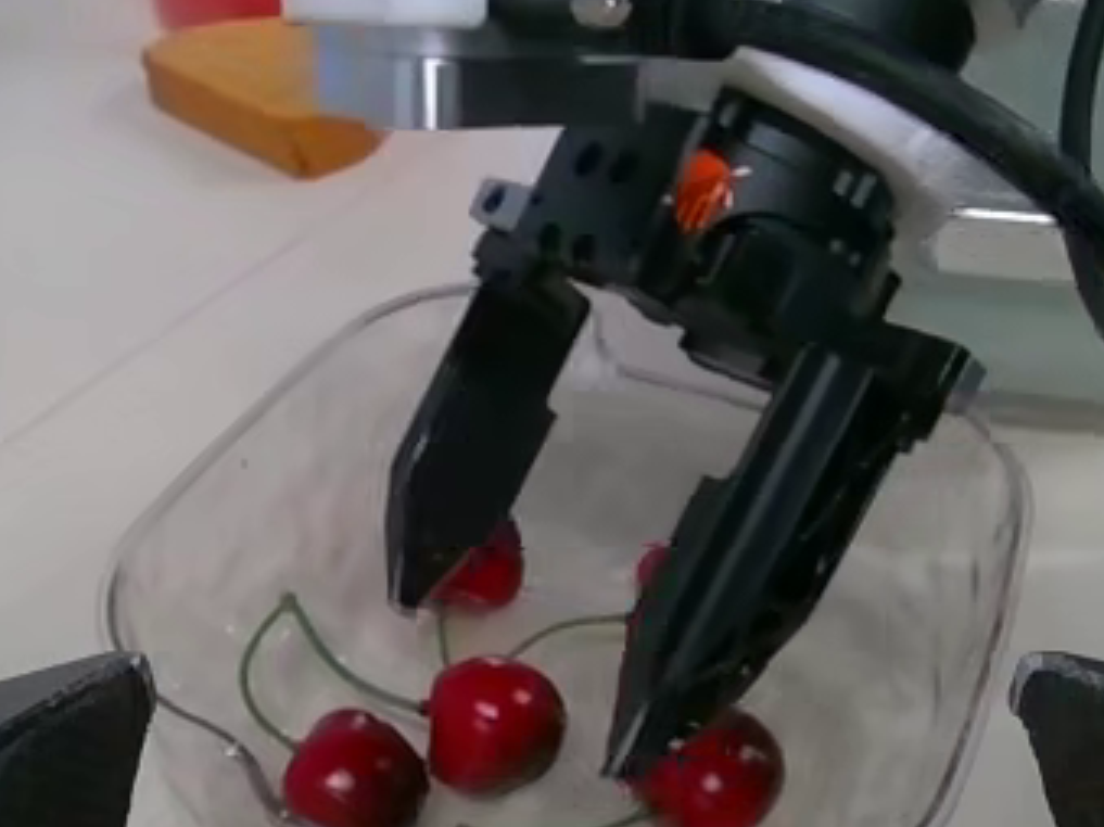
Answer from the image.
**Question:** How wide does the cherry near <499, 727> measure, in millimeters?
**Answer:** 30 mm

